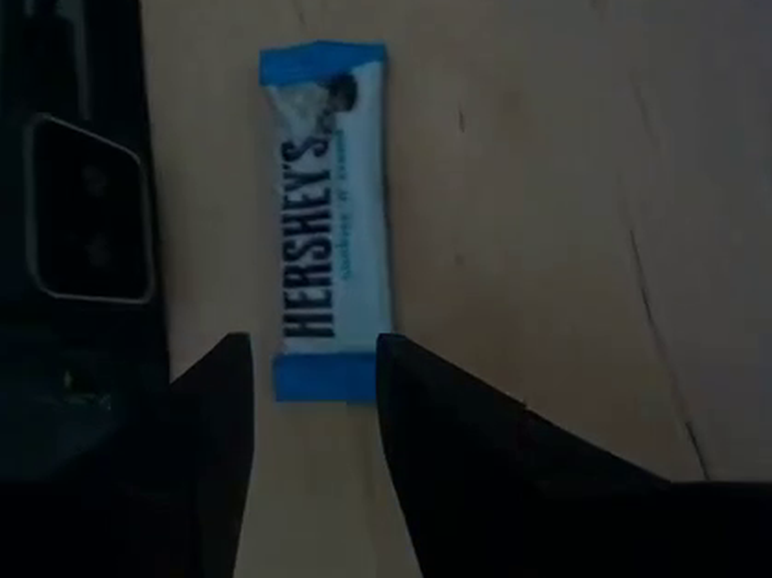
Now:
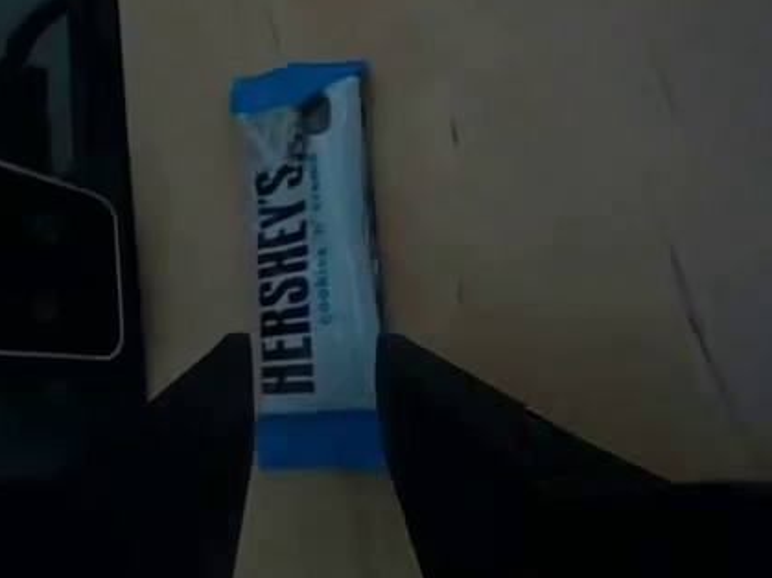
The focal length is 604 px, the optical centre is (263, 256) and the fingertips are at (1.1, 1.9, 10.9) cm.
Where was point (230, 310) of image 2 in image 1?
[251, 269]
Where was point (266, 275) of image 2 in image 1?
[290, 233]
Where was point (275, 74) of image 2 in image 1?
[302, 50]
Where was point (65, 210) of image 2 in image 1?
[107, 165]
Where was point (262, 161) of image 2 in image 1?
[289, 130]
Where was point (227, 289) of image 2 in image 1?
[249, 247]
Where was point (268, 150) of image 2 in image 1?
[296, 121]
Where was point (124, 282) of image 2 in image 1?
[152, 236]
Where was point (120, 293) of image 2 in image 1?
[150, 247]
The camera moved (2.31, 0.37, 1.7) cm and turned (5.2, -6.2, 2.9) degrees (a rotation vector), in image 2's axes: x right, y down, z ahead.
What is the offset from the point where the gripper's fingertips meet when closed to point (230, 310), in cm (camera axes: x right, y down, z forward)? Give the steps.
Same point in image 1: (251, 269)
Lens distortion: small
Without the rotation = (251, 269) rotated by (-5.2, 6.2, -2.9) degrees = (319, 323)
Parallax in x = 319 - 230 = 89 px
Pixels from centre = 319 - 263 = 56 px
Depth = (focal length * move right - pixels from centre * move ahead) / parallax = (604 * 2.31 - 56 * 1.7) / 89 = (1395.24 - 95.2) / 89 = 1300.04 / 89 = 14.6 cm
Right of the camera = (x - centre x) * depth / focal length = (230 - 263) * 14.6 / 604 = -0.8 cm
Down from the camera = (y - centre y) * depth / focal length = (310 - 256) * 14.6 / 604 = 1.3 cm
From the fingertips = (right, down, depth) - fingertips = (-0.8, 1.3, 14.6) - (1.1, 1.9, 10.9) = (-1.9, -0.6, 3.7) cm
Between the fingers? no
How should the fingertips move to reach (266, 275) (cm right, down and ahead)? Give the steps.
Same point in image 1: (290, 233)
Lens distortion: small
Without the rotation = (290, 233) rotated by (-5.2, 6.2, -2.9) degrees = (356, 285)
Parallax in x = 356 - 266 = 90 px
Pixels from centre = 356 - 263 = 93 px
Depth = (focal length * move right - pixels from centre * move ahead) / parallax = (604 * 2.31 - 93 * 1.7) / 90 = (1395.24 - 158.1) / 90 = 1237.14 / 90 = 13.7 cm
Right of the camera = (x - centre x) * depth / focal length = (266 - 263) * 13.7 / 604 = 0.1 cm
Down from the camera = (y - centre y) * depth / focal length = (275 - 256) * 13.7 / 604 = 0.4 cm
From the fingertips = (right, down, depth) - fingertips = (0.1, 0.4, 13.7) - (1.1, 1.9, 10.9) = (-1.0, -1.5, 2.8) cm
Between the fingers? no
